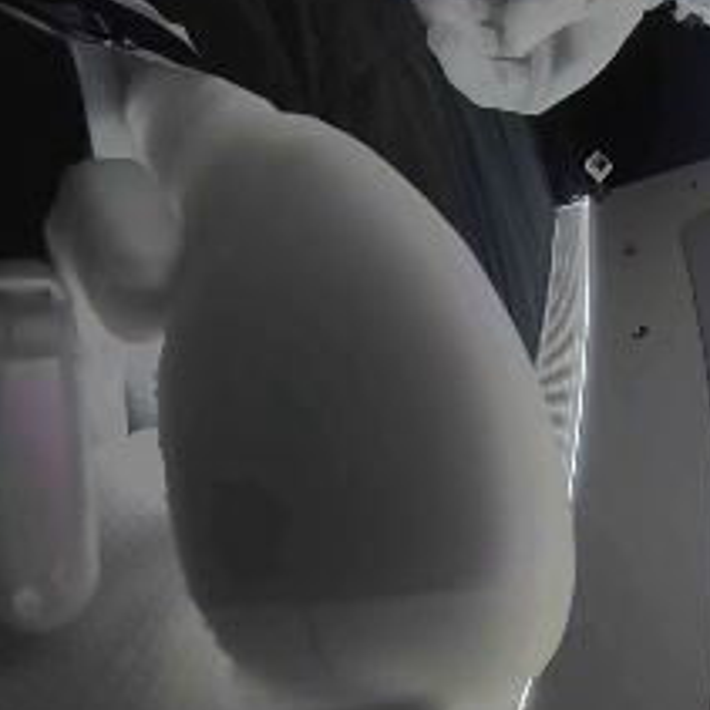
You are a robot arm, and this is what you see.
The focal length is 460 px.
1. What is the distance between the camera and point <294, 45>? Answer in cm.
Point <294, 45> is at a depth of 84 cm.
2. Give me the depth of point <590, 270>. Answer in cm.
Along the camera's viewing axis, point <590, 270> is 240 cm out.
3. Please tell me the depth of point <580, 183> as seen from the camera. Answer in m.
From the lens, point <580, 183> is about 2.82 m away.
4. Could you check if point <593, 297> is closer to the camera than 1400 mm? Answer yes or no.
no
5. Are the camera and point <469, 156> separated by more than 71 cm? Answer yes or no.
yes
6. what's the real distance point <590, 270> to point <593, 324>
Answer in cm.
distance from point <590, 270> to point <593, 324> is roughly 38 cm
